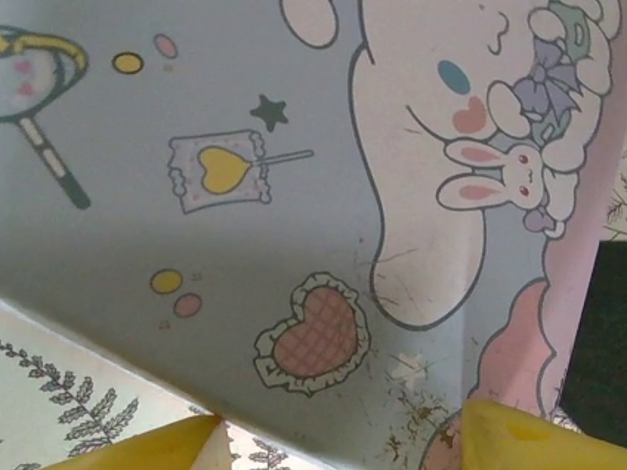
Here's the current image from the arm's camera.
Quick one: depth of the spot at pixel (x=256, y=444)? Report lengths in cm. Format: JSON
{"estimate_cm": 15.4}
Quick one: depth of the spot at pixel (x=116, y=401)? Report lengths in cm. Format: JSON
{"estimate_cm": 14.1}
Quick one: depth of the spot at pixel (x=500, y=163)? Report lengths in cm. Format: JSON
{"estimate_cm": 10.6}
